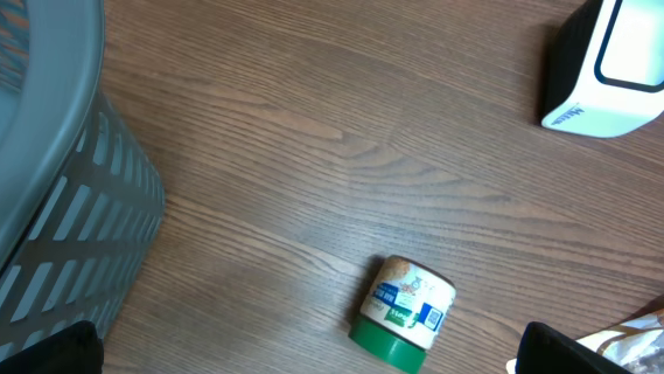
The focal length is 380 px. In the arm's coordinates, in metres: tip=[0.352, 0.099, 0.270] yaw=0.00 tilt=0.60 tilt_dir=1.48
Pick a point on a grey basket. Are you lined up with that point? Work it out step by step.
Grey basket: at (40, 191)
Where the gripper would land, going straight down: (272, 284)
Error right in the picture ~ -0.066 m
Error up in the picture ~ 0.038 m
Picture right, in the arm's axes = (cos(yaw), sin(yaw)) = (cos(0.00), sin(0.00)) = (1.000, 0.000)
Picture up, in the arm's axes = (-sin(yaw), cos(yaw)) = (0.000, 1.000)
Move = error right * picture right + error up * picture up = -0.066 * (1.000, 0.000) + 0.038 * (0.000, 1.000) = (-0.066, 0.038) m
New position = tip + move = (0.352, 0.099) + (-0.066, 0.038) = (0.286, 0.137) m
Distance to move = sqrt((-0.066)**2 + 0.038**2) = 0.076 m
Lined up (within 0.02 m)? 0.076 >= 0.02, so no
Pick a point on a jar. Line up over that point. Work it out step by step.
Jar: at (398, 323)
Where the gripper would land, going straight down: (272, 284)
Error right in the picture ~ 0.101 m
Error up in the picture ~ -0.026 m
Picture right, in the arm's axes = (cos(yaw), sin(yaw)) = (cos(0.00), sin(0.00)) = (1.000, 0.000)
Picture up, in the arm's axes = (-sin(yaw), cos(yaw)) = (0.000, 1.000)
Move = error right * picture right + error up * picture up = 0.101 * (1.000, 0.000) + (-0.026) * (0.000, 1.000) = (0.101, -0.026) m
New position = tip + move = (0.352, 0.099) + (0.101, -0.026) = (0.453, 0.073) m
Distance to move = sqrt(0.101**2 + (-0.026)**2) = 0.104 m
Lined up before moving (within 0.02 m)? 0.104 >= 0.02, so no
